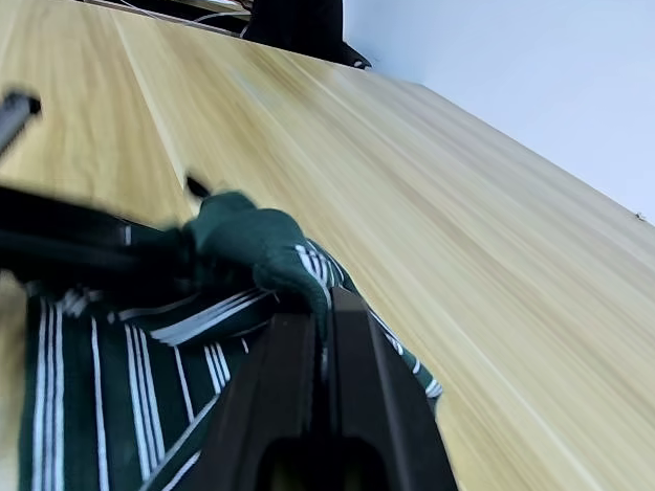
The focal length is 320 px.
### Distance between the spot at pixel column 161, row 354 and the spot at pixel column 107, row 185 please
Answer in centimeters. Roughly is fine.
about 17 centimeters

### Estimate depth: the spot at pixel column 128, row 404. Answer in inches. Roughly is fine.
about 5 inches

